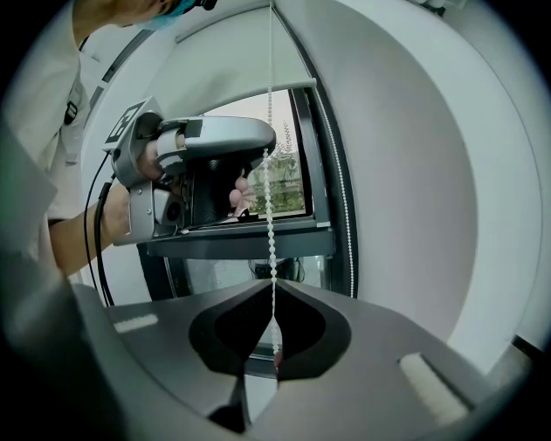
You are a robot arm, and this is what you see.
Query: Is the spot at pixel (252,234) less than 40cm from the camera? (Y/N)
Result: Y.
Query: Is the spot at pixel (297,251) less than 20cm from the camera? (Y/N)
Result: N.
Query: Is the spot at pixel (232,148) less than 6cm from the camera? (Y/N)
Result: N.
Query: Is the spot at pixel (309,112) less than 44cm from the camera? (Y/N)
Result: Y.
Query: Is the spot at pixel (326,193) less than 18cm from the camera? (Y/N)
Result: N.
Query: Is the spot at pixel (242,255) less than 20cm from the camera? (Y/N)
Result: N.
